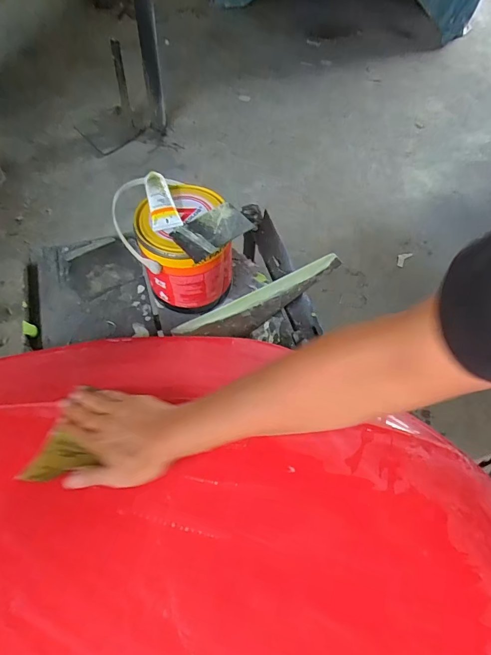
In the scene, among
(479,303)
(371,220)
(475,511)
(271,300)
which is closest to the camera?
(479,303)

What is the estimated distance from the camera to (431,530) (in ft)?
1.451

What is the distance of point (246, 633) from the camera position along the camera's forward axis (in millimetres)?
393

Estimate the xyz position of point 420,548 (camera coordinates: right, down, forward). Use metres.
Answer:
(0.193, 0.243, 0.431)

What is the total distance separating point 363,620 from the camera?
1.306ft

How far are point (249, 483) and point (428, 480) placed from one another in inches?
8.68

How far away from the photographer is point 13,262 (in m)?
1.536

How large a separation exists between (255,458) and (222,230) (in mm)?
325

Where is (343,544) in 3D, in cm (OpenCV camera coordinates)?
(10.9, 24.2, 43.6)

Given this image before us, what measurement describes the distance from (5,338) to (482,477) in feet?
4.985

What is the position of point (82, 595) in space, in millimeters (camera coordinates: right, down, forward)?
(-172, 282, 411)

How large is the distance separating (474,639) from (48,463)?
1.645 ft

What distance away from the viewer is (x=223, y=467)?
481mm

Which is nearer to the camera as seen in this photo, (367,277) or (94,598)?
(94,598)

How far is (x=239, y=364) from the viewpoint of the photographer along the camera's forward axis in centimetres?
58.1

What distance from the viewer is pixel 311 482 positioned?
47.2 centimetres

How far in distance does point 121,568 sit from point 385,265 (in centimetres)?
153.0

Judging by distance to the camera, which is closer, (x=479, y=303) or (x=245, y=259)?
(x=479, y=303)

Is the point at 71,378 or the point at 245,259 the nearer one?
the point at 71,378

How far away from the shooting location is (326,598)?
1.344ft

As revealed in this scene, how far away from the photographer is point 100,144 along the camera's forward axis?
2.149m

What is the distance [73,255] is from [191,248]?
318 mm

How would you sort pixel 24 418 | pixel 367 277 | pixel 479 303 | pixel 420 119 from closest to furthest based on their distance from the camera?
pixel 479 303, pixel 24 418, pixel 367 277, pixel 420 119
